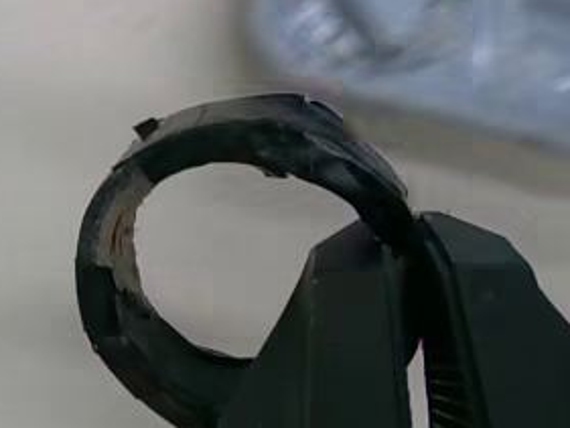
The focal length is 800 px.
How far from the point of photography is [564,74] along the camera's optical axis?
19.0 centimetres

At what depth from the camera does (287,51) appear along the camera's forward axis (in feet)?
0.593

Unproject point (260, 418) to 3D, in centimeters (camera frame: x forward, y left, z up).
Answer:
(6.7, 0.2, -1.7)

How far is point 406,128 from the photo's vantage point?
19.2 centimetres

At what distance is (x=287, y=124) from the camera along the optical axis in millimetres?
87

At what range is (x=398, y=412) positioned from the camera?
0.063m

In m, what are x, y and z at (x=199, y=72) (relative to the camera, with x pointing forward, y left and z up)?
(0.190, 0.020, 0.034)

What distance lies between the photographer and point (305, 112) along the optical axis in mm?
95

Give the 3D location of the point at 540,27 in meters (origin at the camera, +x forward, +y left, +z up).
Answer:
(0.190, -0.063, 0.046)

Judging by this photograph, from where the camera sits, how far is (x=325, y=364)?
6.8 cm

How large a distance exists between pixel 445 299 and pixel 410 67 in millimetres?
118

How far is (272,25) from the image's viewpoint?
0.589 feet

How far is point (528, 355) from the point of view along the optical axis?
0.068m

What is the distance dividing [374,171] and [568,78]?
12.1 centimetres
